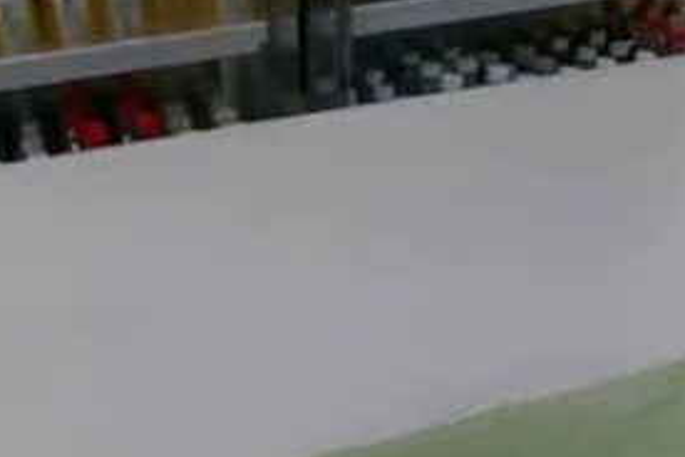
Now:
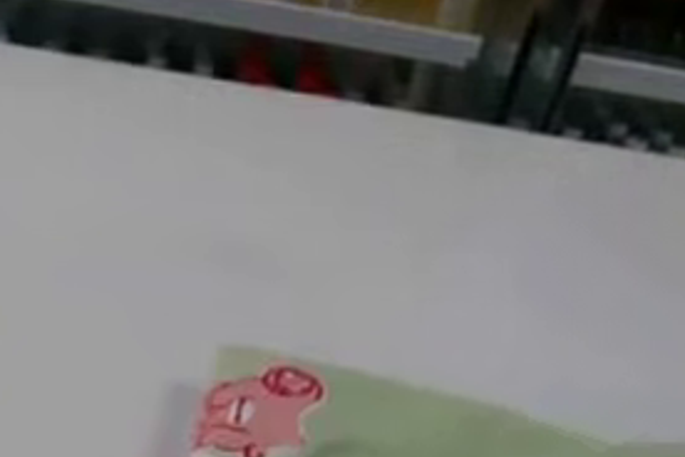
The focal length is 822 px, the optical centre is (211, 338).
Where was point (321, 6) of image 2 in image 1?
[116, 39]
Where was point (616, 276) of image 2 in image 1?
[411, 221]
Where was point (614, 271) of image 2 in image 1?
[408, 217]
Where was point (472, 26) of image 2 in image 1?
[253, 13]
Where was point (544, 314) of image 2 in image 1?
[360, 275]
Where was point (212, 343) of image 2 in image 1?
[106, 397]
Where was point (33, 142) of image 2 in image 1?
out of view
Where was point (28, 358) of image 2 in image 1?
out of view
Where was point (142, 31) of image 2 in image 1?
out of view
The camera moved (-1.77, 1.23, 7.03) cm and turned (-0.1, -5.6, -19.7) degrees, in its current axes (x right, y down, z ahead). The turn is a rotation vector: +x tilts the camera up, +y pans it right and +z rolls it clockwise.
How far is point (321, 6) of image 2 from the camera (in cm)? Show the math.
Same point in image 1: (116, 39)
Lens distortion: small
Without the rotation = (116, 39) rotated by (0.1, 5.6, 19.7) degrees = (302, 37)
Disparity in y = 37 - 6 = 31 px
Pixels from centre = 37 - 338 = -301 px
Depth = (focal length * move down - pixels from centre * move ahead) / disparity = (822 * 1.23 - (-301) * 7.03) / 31 = (1011.06 - (-2116.03)) / 31 = 3127.09 / 31 = 100.9 cm
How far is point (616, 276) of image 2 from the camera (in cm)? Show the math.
Same point in image 1: (411, 221)
Lens distortion: small
Without the rotation = (411, 221) rotated by (0.1, 5.6, 19.7) degrees = (526, 306)
Disparity in x = 526 - 616 = -90 px
Pixels from centre = 526 - 211 = 315 px
Depth = (focal length * move right - pixels from centre * move ahead) / disparity = (822 * (-1.77) - 315 * 7.03) / (-90) = (-1454.94 - 2214.45) / (-90) = -3669.39 / (-90) = 40.8 cm
